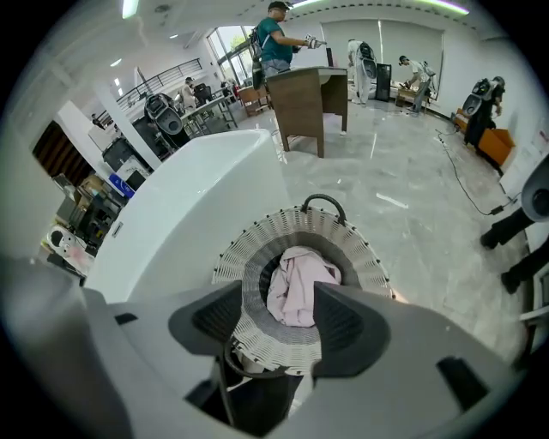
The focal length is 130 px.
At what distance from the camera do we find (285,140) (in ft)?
4.069

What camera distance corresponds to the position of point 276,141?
157.7cm

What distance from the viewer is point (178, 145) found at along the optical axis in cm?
178.2

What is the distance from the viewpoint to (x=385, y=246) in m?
0.602

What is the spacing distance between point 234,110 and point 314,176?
3493mm

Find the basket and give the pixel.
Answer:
(368, 256)

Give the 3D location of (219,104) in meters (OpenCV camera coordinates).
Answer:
(-1.362, -2.679, 2.252)

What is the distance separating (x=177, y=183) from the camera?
650mm

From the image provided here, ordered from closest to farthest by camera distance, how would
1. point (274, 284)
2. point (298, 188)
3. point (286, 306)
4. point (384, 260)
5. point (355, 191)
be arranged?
point (286, 306)
point (274, 284)
point (384, 260)
point (355, 191)
point (298, 188)

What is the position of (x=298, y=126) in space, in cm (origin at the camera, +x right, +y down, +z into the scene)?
(19.0, -84.3, 101.6)

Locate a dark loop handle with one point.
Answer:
[322,202]

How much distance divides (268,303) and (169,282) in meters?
0.354

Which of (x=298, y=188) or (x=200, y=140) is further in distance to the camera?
(x=298, y=188)

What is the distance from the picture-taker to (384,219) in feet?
2.235

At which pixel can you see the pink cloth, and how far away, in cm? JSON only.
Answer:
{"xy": [296, 286], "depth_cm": 41.9}

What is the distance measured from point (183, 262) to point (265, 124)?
2819 mm

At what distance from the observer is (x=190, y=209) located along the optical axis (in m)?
0.243

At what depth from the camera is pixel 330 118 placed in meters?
1.697

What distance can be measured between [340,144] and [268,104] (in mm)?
3321

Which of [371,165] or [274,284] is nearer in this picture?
[274,284]
